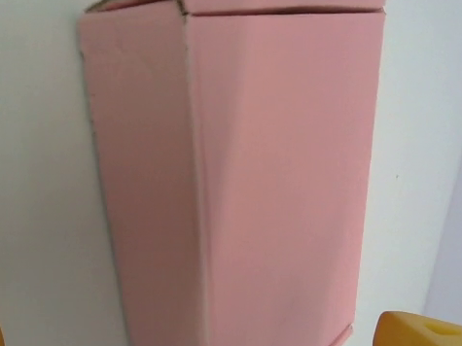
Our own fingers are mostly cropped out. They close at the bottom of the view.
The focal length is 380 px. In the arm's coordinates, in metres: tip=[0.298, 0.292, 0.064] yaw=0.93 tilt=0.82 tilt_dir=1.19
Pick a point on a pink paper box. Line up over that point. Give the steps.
Pink paper box: at (233, 96)
Going straight down, the gripper lands at: (89, 272)
Offset right in the image ≈ 0.015 m
Offset up in the image ≈ 0.056 m
Image right, in the arm's axes = (cos(yaw), sin(yaw)) = (cos(0.93), sin(0.93)) = (0.598, 0.802)
Image up, in the arm's axes = (-sin(yaw), cos(yaw)) = (-0.802, 0.598)
Move = offset right × image right + offset up × image up = 0.015 × (0.598, 0.802) + 0.056 × (-0.802, 0.598) = (-0.036, 0.046) m
Target = tip + move = (0.298, 0.292) + (-0.036, 0.046) = (0.262, 0.338) m
Length of the move = √((-0.036)² + 0.046²) = 0.058 m
Lined up already (within 0.02 m)? 0.058 ≥ 0.02, so no
